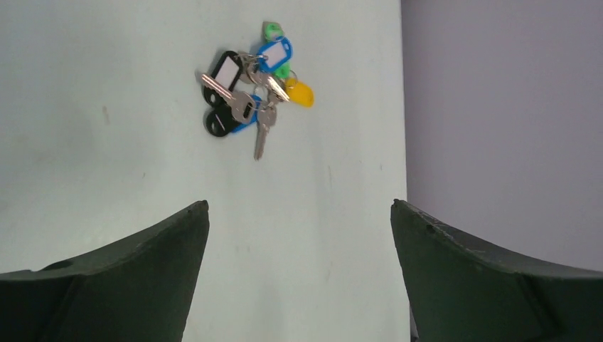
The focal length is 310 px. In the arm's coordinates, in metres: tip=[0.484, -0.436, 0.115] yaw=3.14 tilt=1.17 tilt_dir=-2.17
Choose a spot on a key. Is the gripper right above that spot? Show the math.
Key: at (237, 99)
Going straight down, the gripper lands at: (174, 198)
Offset right in the image: about 0.049 m
Offset up in the image: about 0.078 m
Image right, in the arm's axes = (cos(yaw), sin(yaw)) = (cos(3.14), sin(3.14)) = (-1.000, 0.002)
Image up, in the arm's axes = (-sin(yaw), cos(yaw)) = (-0.002, -1.000)
Move = offset right * image right + offset up * image up = 0.049 * (-1.000, 0.002) + 0.078 * (-0.002, -1.000) = (-0.049, -0.078) m
Goal = tip + move = (0.484, -0.436) + (-0.049, -0.078) = (0.435, -0.514) m
Distance to move = sqrt((-0.049)^2 + (-0.078)^2) = 0.092 m
Lined up (within 0.02 m)? 0.092 >= 0.02, so no
